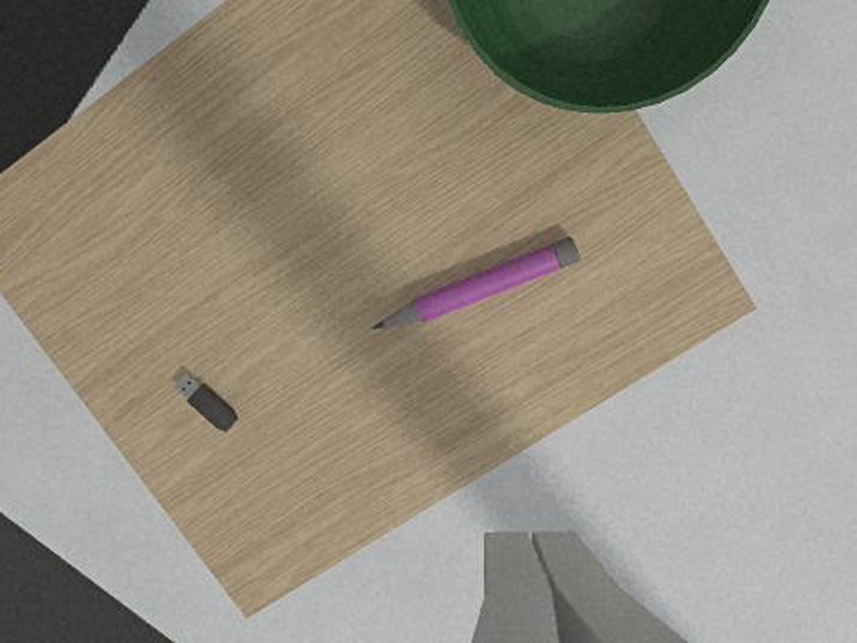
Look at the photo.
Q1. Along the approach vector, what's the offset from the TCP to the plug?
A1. 0.306 m ahead.

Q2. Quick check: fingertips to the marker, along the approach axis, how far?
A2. Around 0.283 m to go.

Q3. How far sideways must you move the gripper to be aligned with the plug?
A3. Approximately 0.143 m left.

